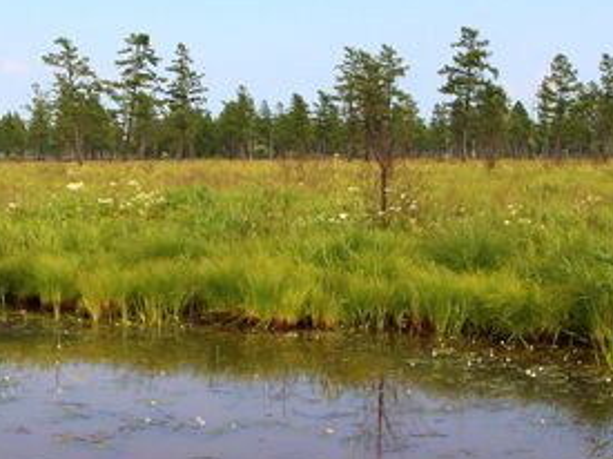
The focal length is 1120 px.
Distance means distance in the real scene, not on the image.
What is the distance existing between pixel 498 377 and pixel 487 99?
4950cm

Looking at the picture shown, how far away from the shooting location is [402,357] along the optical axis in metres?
12.7

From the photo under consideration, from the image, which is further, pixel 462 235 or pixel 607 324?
pixel 462 235

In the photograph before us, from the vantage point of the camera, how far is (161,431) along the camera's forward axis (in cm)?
925

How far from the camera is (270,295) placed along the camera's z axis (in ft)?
47.3

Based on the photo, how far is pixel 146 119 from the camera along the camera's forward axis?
2748 inches

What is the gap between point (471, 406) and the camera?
10556 millimetres

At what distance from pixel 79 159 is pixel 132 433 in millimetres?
49414

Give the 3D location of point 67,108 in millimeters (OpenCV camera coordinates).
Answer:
(-14058, -7226, 65436)

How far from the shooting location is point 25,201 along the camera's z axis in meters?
22.7

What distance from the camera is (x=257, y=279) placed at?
14608 millimetres

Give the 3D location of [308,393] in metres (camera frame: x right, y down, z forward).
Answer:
(0.02, 1.59, 10.94)

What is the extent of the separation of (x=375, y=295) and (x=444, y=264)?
5.51ft

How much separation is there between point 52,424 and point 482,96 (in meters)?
53.2

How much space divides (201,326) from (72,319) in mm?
1808

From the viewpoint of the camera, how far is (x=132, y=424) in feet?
30.8

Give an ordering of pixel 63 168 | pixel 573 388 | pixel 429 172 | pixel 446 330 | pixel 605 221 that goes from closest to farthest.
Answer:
pixel 573 388 → pixel 446 330 → pixel 605 221 → pixel 429 172 → pixel 63 168

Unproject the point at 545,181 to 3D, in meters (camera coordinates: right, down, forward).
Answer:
(5.96, -1.19, 29.62)

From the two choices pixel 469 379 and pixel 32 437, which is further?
pixel 469 379

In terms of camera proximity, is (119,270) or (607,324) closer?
(607,324)

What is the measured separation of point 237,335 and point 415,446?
5.19 meters

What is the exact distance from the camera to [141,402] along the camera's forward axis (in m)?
10.3

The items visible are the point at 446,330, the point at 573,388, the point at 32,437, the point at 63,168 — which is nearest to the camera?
the point at 32,437
